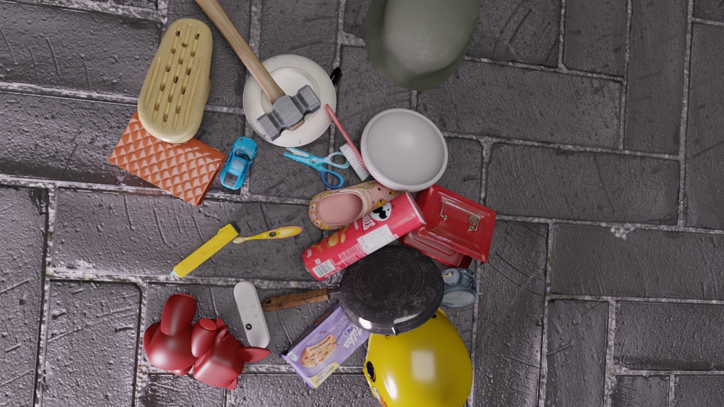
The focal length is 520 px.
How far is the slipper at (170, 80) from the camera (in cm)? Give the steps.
Edge pixels: (195, 19), (161, 140)
Physical size across the line of sight ≈ 23.2 cm
Size in pixels = √((195 - 161)² + (140 - 19)²) = 126 px
Depth = focal length × physical size / size in pixels = 520 × 23.2 / 126 = 95.7 cm
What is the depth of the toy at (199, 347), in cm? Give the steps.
Edge pixels: (150, 325), (236, 386)
Physical size across the line of sight ≈ 19.1 cm
Size in pixels = √((236 - 150)² + (386 - 325)²) = 105 px
Depth = focal length × physical size / size in pixels = 520 × 19.1 / 105 = 94.6 cm
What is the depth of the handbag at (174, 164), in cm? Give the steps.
Edge pixels: (121, 134), (213, 181)
Physical size across the line of sight ≈ 18.9 cm
Size in pixels = √((213 - 121)² + (181 - 134)²) = 103 px
Depth = focal length × physical size / size in pixels = 520 × 18.9 / 103 = 95.4 cm
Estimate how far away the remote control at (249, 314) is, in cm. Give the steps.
Edge pixels: (241, 281), (261, 347)
Physical size across the line of sight ≈ 13.4 cm
Size in pixels = √((261 - 241)² + (347 - 281)²) = 69 px
Depth = focal length × physical size / size in pixels = 520 × 13.4 / 69 = 101.0 cm
